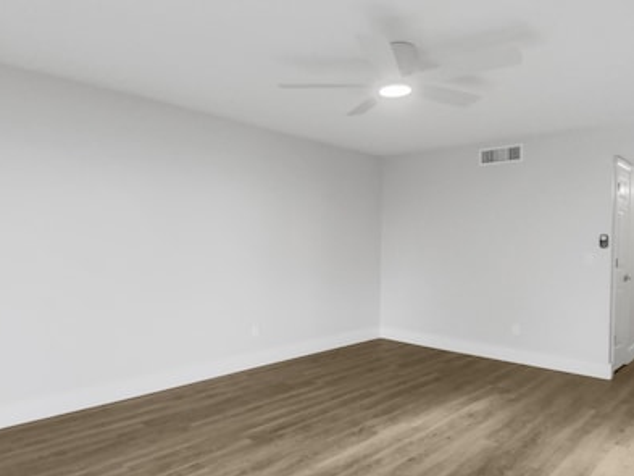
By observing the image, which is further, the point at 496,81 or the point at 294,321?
the point at 294,321

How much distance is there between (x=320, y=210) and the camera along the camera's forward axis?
5949 mm

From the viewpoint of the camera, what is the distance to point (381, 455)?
3104mm

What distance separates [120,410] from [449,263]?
4.20 meters

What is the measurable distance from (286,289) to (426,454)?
9.08ft

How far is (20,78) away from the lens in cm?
356

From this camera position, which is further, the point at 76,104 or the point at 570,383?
the point at 570,383

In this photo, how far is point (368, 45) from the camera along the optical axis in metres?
2.56

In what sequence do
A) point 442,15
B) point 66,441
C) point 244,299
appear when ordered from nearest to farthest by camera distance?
point 442,15 < point 66,441 < point 244,299

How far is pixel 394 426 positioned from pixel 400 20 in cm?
286

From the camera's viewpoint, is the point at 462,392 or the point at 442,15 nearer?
the point at 442,15

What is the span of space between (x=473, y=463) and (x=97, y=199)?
138 inches

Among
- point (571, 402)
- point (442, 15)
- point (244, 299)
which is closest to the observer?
point (442, 15)

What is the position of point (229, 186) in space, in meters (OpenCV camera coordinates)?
(-0.92, -0.55, 4.94)

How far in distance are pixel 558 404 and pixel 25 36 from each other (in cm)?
499

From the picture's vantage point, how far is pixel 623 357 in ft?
17.5

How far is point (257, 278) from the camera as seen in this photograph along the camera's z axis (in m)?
5.20

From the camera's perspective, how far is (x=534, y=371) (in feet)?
16.7

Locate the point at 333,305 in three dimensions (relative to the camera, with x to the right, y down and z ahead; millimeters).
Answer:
(217, 889, 6139)

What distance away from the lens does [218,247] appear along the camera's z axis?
484cm

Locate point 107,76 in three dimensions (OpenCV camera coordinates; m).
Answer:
(-1.66, -1.28, 3.69)

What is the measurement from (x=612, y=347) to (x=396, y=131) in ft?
10.7

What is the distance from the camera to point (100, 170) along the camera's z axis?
398 cm
